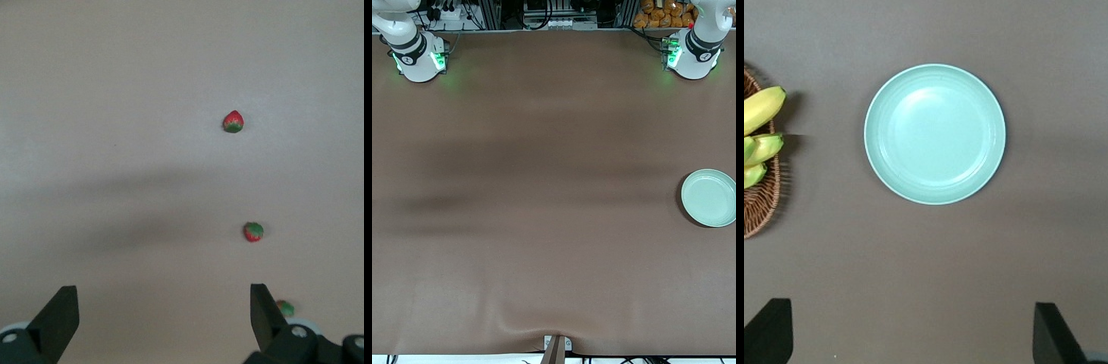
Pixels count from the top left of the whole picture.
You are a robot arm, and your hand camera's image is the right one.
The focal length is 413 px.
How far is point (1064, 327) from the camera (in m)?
0.128
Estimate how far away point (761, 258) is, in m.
0.648
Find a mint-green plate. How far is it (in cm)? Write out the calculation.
Location: (934, 134)
Edges: (863, 134), (1006, 134)
Size in pixels = 1006 - 863 = 143 px
Real size: about 20.1 cm
Depth = focal length * real size / size in pixels = 413 * 20.1 / 143 = 58.1 cm
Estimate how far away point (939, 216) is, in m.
0.624
